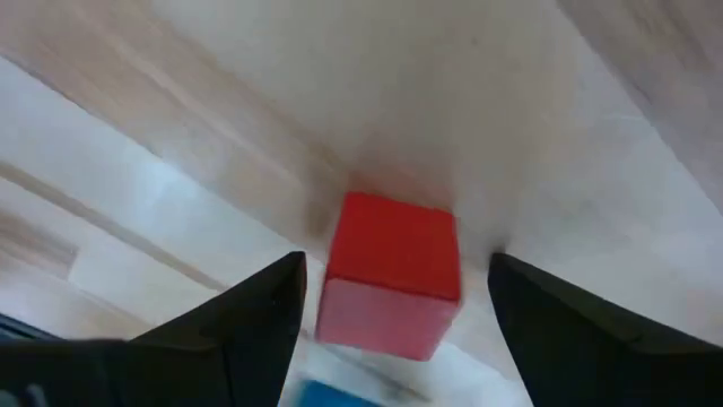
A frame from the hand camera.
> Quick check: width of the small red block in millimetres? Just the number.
33
